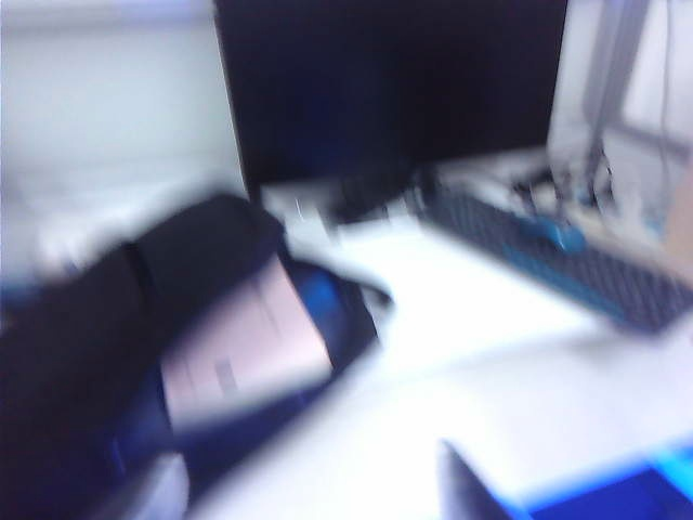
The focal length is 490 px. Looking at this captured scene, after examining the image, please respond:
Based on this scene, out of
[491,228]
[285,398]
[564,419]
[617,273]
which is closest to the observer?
[285,398]

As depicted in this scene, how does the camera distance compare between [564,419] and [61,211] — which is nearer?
[564,419]

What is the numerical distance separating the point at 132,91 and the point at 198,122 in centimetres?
10.5

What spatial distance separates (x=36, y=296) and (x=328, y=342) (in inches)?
11.76

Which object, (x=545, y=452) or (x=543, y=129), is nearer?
(x=545, y=452)

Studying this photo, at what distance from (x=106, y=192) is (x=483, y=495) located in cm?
87.8

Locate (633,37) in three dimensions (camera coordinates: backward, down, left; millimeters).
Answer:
(-901, -410, -509)

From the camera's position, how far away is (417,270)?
2.370ft

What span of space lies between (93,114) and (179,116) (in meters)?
0.124

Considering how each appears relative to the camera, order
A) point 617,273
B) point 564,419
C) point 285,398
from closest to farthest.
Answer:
point 285,398 → point 564,419 → point 617,273

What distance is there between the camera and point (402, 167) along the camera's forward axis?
831mm

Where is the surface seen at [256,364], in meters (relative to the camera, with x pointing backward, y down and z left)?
(-0.504, 0.106, 0.102)

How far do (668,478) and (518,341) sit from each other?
19.7 cm

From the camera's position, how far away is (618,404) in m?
0.579

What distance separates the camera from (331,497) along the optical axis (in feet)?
1.585

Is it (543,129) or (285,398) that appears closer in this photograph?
(285,398)

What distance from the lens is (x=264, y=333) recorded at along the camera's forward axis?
1.777 feet

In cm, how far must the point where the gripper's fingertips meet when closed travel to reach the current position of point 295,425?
45.2

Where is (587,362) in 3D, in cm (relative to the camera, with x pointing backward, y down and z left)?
(-63.6, 13.0, -29.8)

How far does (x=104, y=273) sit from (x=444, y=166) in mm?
566

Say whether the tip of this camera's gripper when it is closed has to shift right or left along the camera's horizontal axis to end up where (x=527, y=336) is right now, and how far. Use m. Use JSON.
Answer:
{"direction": "right", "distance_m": 0.219}

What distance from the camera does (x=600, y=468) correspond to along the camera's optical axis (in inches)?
19.99

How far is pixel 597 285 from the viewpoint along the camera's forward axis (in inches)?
25.60

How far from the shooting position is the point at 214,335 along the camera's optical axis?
54.1 centimetres

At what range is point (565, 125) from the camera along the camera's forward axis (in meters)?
1.022

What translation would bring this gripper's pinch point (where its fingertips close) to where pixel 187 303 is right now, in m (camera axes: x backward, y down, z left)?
(-0.348, 0.000, 0.142)

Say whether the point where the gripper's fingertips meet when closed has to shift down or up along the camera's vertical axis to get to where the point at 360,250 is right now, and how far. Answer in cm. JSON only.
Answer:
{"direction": "up", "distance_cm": 5.5}
